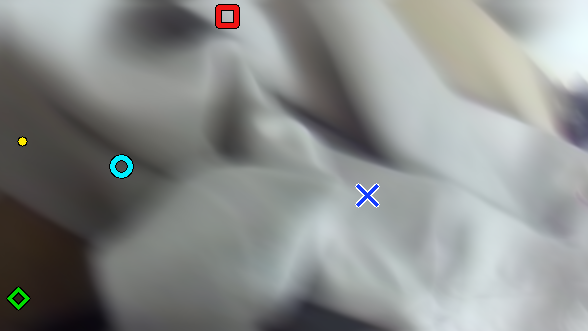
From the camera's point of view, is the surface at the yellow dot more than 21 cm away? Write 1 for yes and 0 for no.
0
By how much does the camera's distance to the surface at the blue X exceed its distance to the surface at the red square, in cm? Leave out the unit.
2.2
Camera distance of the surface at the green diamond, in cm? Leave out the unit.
8.3
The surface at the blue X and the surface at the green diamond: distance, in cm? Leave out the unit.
12.4
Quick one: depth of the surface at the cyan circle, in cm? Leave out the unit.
10.5
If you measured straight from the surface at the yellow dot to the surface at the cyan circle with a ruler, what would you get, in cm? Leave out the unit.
2.6
